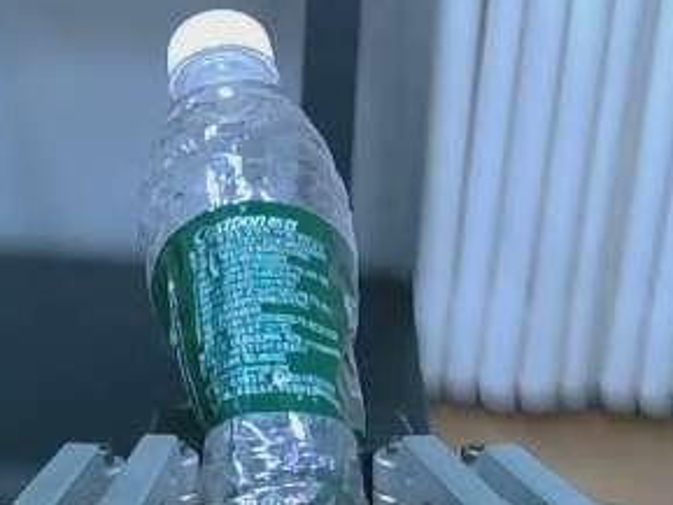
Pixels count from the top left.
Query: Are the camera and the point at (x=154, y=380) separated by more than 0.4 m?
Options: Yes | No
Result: Yes
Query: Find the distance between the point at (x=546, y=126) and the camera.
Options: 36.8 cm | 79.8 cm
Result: 79.8 cm
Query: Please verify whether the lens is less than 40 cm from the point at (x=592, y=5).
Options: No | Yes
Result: No
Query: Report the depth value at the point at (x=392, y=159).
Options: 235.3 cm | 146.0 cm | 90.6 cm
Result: 90.6 cm
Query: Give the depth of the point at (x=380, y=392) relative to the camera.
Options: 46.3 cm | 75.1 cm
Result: 75.1 cm
